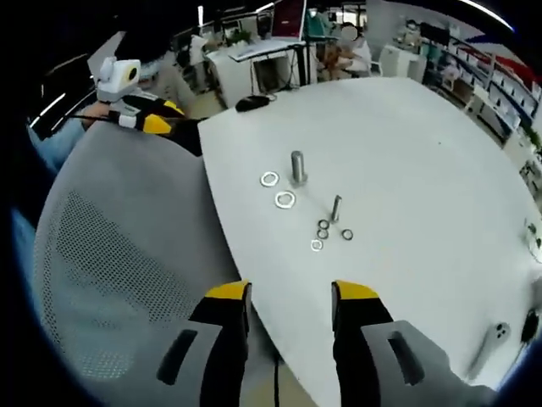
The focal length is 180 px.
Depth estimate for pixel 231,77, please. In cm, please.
176.7 cm
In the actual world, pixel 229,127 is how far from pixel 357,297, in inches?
20.1 in
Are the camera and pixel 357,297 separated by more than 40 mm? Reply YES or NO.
YES
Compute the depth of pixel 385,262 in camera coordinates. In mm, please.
226 mm
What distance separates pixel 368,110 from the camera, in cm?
45.5 cm
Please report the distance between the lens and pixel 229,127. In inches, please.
18.4 in
